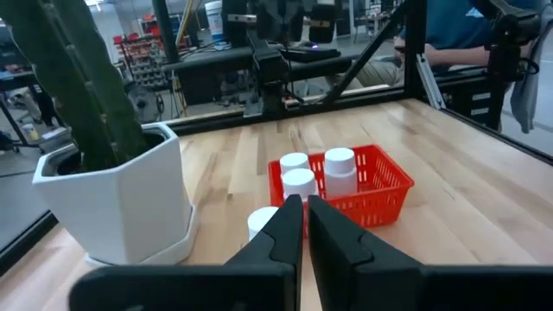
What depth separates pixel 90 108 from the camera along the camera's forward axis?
0.876 feet

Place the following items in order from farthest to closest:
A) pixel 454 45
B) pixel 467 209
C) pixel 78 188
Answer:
pixel 454 45
pixel 467 209
pixel 78 188

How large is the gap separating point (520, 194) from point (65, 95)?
0.508 m

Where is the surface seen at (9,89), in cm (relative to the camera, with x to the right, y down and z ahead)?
(-285.6, -73.2, 293.3)

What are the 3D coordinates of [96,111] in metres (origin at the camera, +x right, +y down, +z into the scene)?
(-0.178, -0.046, 0.270)

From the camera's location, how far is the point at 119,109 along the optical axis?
0.953 feet

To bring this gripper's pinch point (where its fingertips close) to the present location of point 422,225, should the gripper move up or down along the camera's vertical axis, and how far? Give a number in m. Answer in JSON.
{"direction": "down", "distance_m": 0.058}

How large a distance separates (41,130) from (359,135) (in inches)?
153.14

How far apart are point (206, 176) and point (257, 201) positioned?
5.92 inches

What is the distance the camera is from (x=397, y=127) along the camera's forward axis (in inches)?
23.23

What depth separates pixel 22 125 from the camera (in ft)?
10.154

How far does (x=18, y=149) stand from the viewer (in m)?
3.226

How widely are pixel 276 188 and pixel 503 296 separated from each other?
320mm

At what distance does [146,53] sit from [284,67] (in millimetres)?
3307

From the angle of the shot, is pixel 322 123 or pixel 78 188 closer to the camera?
pixel 78 188

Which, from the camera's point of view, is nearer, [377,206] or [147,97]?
[377,206]

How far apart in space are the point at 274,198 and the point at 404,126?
39.8cm

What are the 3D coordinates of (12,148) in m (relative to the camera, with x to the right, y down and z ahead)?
(-3.065, -0.121, 3.184)

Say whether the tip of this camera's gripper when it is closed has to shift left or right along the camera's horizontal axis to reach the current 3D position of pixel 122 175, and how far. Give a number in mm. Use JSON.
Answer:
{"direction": "left", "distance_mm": 158}

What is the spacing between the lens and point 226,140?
683 mm

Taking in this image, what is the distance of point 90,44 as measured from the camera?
26.1 cm

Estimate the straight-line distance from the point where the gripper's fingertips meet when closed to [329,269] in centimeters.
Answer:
3.8

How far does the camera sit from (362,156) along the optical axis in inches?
15.67

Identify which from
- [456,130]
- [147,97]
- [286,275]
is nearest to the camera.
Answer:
[286,275]

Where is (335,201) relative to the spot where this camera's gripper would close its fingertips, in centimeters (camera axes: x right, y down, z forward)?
(5.1, 2.8, 19.3)

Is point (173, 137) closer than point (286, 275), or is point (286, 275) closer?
point (286, 275)

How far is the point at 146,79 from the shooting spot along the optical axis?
11.345ft
